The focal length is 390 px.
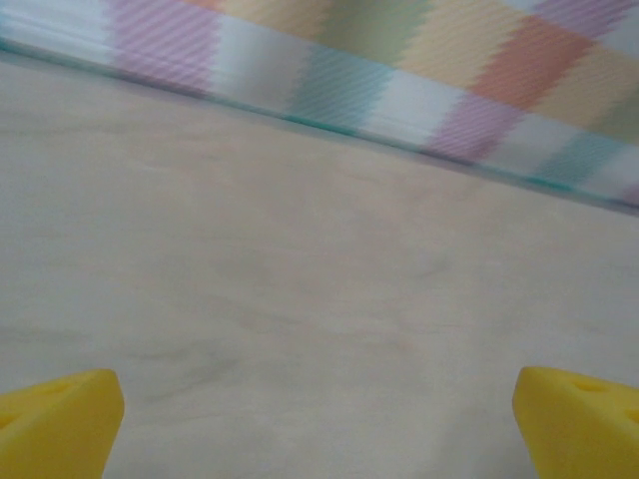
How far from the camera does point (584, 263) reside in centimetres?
47.1

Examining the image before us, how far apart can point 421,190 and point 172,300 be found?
0.29 metres

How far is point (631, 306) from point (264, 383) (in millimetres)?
454

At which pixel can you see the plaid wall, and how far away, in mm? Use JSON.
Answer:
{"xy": [399, 70], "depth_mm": 392}

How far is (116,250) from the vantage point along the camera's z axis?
0.911 feet

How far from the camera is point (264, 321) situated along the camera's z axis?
0.951 ft

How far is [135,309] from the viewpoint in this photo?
0.860ft

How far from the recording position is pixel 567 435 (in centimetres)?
7.5

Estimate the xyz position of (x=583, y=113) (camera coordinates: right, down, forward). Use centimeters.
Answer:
(31.4, -14.9, 45.1)

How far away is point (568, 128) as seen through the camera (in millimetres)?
470

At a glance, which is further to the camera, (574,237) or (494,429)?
(574,237)

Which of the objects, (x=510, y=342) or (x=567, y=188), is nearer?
(x=510, y=342)

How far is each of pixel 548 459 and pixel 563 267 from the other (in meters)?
0.44

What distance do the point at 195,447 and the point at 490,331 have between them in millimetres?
271

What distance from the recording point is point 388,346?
31.7 cm

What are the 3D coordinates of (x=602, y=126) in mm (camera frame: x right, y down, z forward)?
(351, -140, 472)

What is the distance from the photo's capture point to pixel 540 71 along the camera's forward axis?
15.79 inches

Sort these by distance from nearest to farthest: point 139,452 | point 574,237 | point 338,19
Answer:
point 139,452
point 338,19
point 574,237
